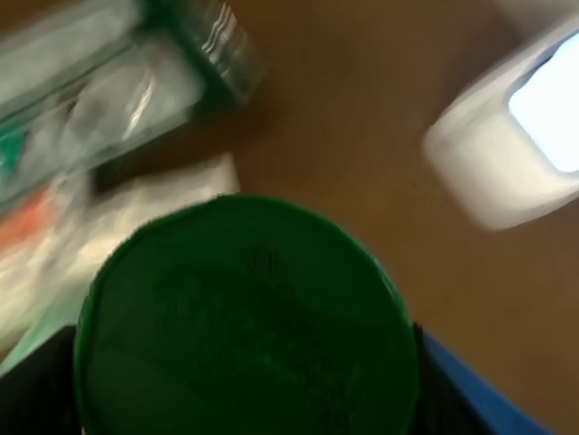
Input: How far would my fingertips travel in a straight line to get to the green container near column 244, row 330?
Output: The gap is 18 mm.
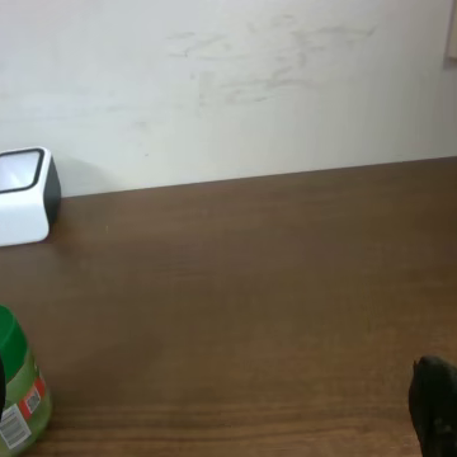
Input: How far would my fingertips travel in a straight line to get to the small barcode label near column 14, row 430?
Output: The gap is 216 mm.
